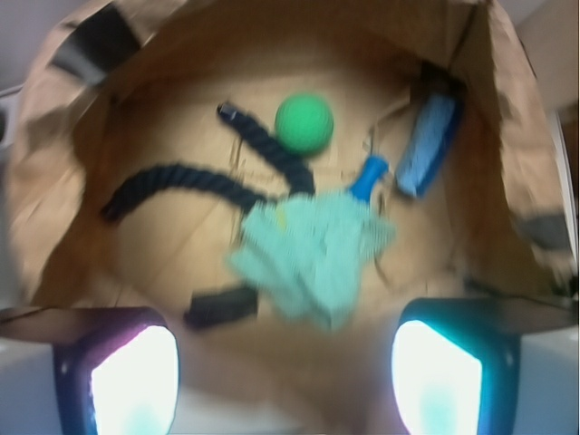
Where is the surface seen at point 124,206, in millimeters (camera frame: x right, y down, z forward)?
(-117, -12, 229)

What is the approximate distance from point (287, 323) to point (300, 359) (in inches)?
1.12

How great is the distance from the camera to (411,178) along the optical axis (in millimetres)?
211

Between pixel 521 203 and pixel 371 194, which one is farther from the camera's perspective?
pixel 371 194

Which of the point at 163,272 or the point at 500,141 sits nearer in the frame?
the point at 500,141

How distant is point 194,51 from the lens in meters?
0.21

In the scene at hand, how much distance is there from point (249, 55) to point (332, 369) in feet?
0.80

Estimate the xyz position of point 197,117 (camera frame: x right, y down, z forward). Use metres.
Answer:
(-0.062, -0.083, 0.236)

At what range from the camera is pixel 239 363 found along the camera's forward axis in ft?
0.72

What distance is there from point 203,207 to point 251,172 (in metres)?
0.05

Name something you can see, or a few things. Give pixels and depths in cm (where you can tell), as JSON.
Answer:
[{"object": "thick dark navy twisted rope", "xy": [181, 181]}, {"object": "bright blue rectangular sponge block", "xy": [427, 146]}, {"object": "dimpled green ball", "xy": [304, 122], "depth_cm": 21.1}]

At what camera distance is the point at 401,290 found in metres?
0.22

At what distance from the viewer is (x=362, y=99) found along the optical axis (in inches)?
9.25

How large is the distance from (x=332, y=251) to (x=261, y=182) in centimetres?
7.7

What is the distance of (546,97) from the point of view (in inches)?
8.20

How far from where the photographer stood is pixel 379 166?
0.22 metres

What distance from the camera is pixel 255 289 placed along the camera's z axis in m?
0.22
